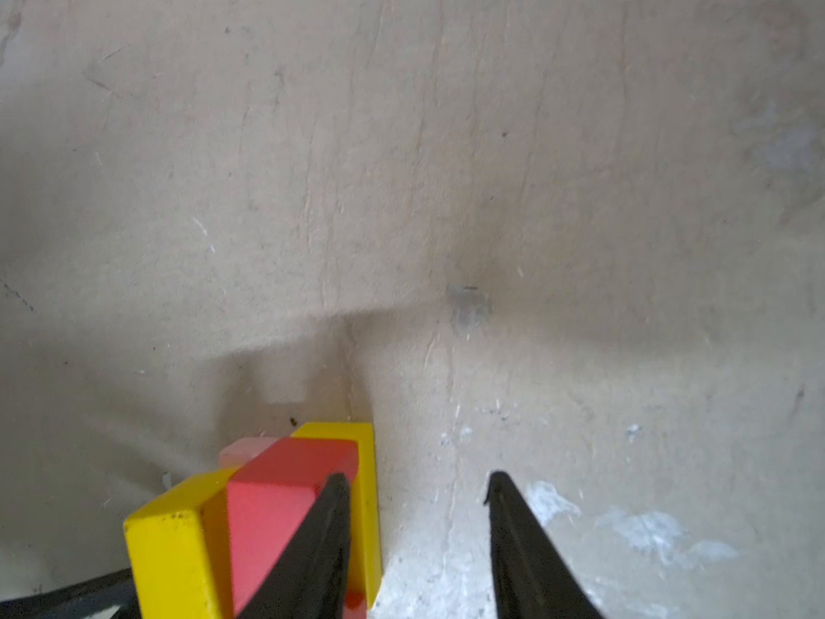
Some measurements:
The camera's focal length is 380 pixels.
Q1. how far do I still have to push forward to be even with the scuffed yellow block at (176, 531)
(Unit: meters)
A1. Approximately 0.009 m.

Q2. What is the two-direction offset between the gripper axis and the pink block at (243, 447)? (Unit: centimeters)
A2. In the tool frame, pointing the fingers straight at the pink block at (243, 447) calls for a shift of 6.6 cm left and 3.4 cm down.

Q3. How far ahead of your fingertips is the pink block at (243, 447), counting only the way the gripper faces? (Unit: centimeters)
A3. The pink block at (243, 447) is 4.5 cm ahead.

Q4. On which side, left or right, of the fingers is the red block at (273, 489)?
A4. Left, I think.

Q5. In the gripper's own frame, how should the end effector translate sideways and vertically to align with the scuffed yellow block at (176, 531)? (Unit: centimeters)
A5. Move the gripper 7.1 cm left and 2.7 cm down.

